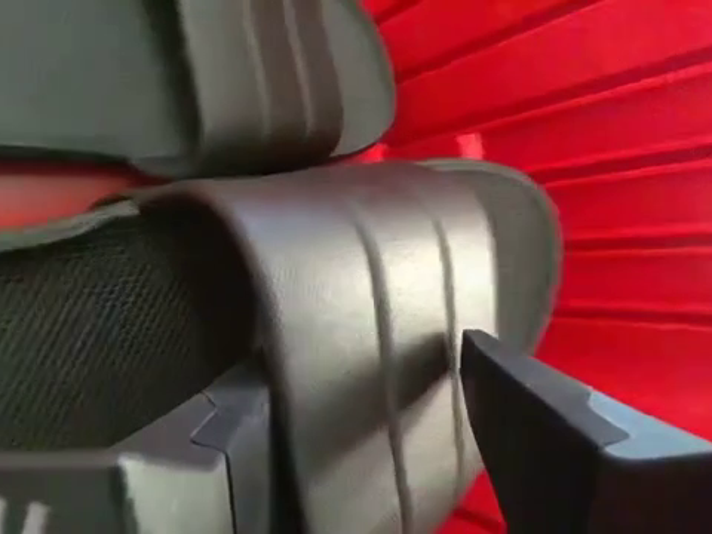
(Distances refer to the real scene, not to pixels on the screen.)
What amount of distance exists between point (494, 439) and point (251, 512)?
0.045 m

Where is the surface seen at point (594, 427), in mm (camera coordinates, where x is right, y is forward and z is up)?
(32, 64, -21)

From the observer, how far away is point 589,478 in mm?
61

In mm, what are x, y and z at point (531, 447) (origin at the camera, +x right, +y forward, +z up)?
(27, 75, -28)

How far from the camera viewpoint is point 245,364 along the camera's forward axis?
8.4 centimetres

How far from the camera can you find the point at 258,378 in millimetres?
78

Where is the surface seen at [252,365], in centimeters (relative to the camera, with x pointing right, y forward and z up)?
(-1.8, 8.3, -1.7)

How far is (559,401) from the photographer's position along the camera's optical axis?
7.2 cm

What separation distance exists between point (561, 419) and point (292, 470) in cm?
4.7

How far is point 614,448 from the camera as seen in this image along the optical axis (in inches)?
2.32

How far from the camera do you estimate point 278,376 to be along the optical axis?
0.268 ft

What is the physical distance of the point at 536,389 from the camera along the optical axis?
76mm

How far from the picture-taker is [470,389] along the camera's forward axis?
0.100m

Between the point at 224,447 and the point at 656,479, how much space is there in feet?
0.157

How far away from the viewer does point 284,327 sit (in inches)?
3.35

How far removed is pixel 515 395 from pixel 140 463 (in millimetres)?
61
